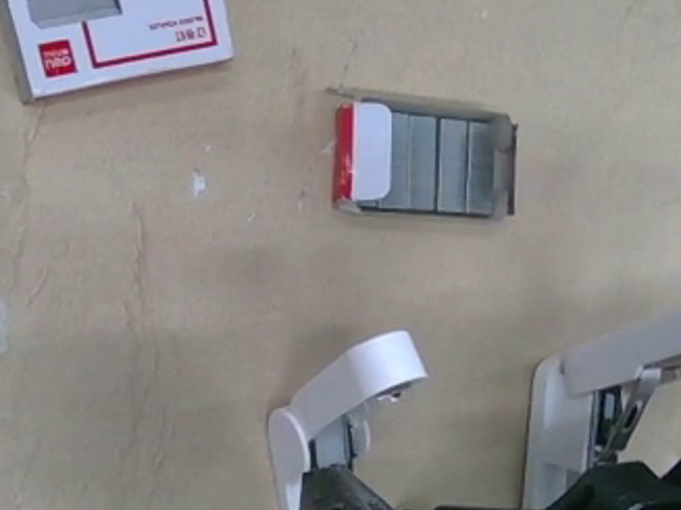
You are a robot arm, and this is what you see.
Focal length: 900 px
depth from camera for the surface at (x=457, y=450)

about 14.4 inches

What's the camera's distance to the surface at (x=26, y=402)?

about 10.7 inches

What's the camera's distance to the surface at (x=394, y=298)?

about 13.7 inches

How far is the surface at (x=253, y=230) from the surface at (x=282, y=265)?

about 0.7 inches

Need depth of the surface at (x=282, y=265) from the camera.

about 12.6 inches

Depth comparison between the surface at (x=109, y=51) and the surface at (x=555, y=488): which is farther?

the surface at (x=555, y=488)

Depth estimate for the surface at (x=253, y=230), please.

about 12.4 inches

